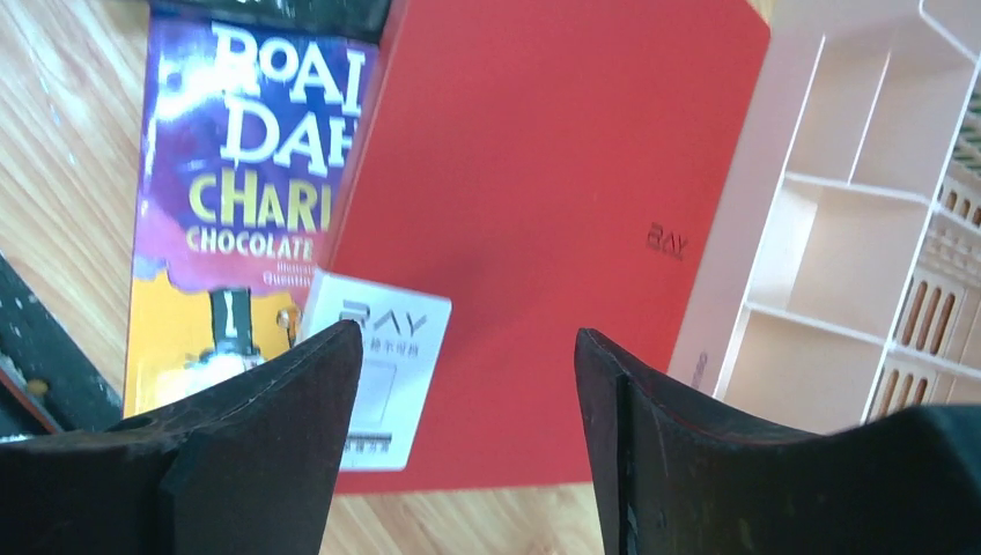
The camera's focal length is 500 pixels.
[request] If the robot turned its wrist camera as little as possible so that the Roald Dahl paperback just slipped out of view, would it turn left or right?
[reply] Right
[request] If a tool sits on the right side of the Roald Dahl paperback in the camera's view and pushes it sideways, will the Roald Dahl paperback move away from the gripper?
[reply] Yes
